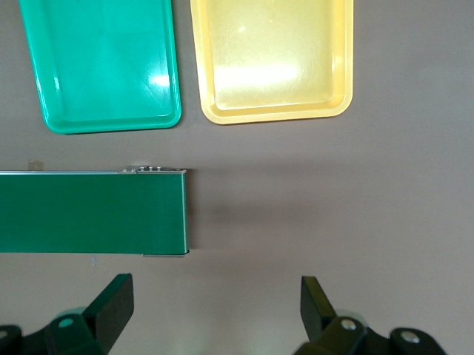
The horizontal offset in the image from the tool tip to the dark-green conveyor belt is 0.250 meters left.
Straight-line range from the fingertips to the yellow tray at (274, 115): 0.396 meters.
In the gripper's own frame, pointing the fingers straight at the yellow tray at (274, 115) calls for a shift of 0.078 meters right and 0.132 meters up.
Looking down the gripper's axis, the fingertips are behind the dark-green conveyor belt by 0.339 meters.
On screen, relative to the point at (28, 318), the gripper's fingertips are higher.
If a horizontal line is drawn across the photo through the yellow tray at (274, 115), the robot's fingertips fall below it.
